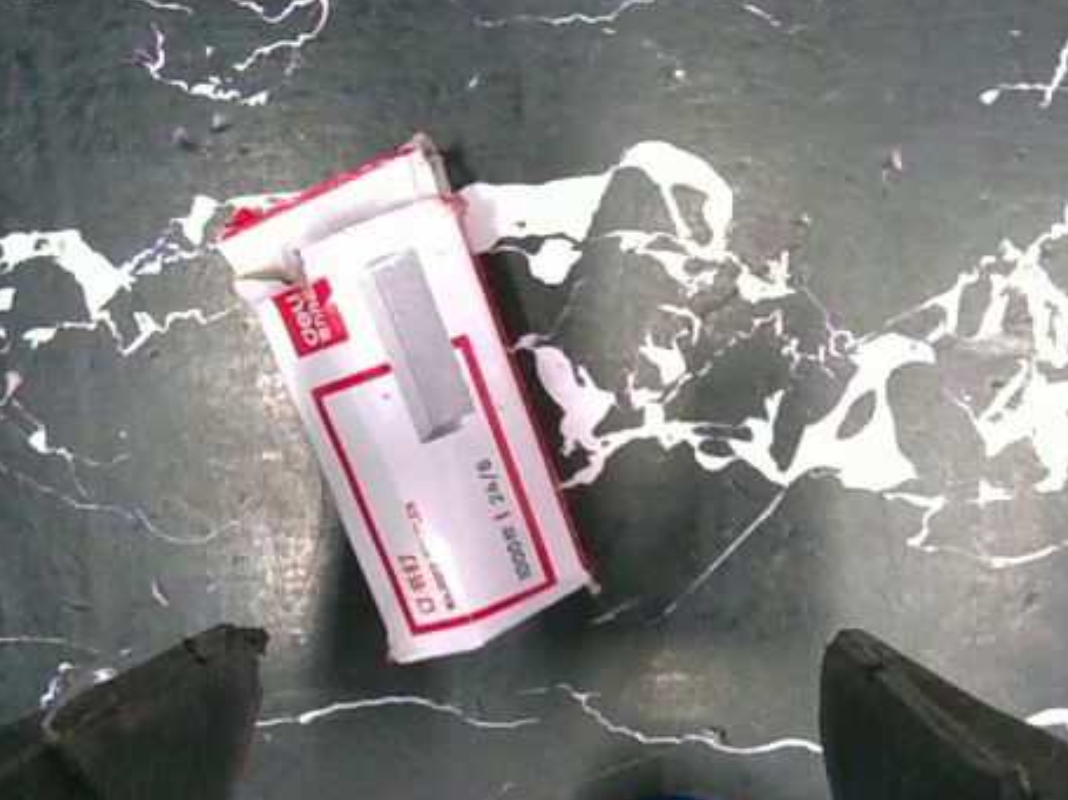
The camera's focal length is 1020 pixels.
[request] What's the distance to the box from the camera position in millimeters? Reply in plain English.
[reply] Looks like 151 mm.
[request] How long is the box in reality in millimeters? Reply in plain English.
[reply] around 74 mm
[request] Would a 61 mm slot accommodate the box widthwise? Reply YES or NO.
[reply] YES.
